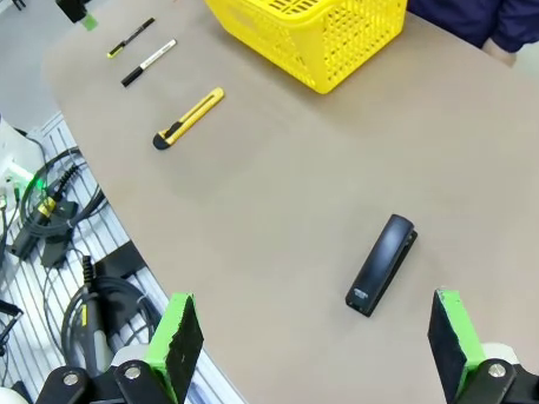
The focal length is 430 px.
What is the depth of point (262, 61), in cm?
72.1
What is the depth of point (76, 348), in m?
0.665
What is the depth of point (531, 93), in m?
0.582
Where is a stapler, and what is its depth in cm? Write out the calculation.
Location: (381, 264)
Endpoints: (355, 310), (407, 219)
Size in the image = √((407 - 355)² + (310 - 219)²) = 105 px
Real size ≈ 11.7 cm
Distance from the camera = focal length × real size / size in the image = 430 × 11.7 / 105 = 47.9 cm
